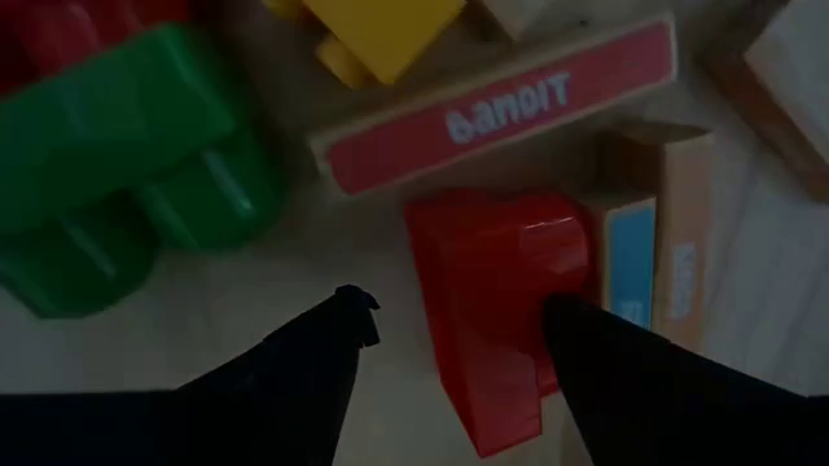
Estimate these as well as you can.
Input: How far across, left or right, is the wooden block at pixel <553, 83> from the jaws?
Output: 0.7 inches to the right
